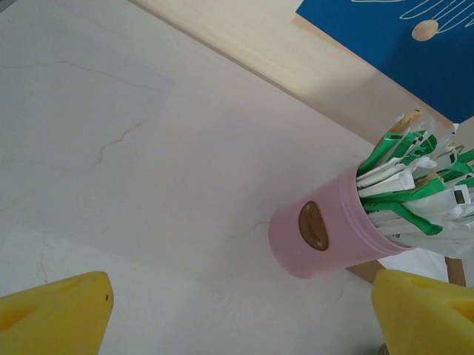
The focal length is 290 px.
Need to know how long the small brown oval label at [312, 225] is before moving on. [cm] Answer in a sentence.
Lengthwise, the small brown oval label at [312, 225] comes in at around 5.5 cm.

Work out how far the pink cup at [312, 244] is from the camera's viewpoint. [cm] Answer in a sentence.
The picture puts the pink cup at [312, 244] at a depth of 33.3 cm.

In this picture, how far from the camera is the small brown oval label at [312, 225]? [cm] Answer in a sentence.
The small brown oval label at [312, 225] has a depth from the camera of 33.0 cm.

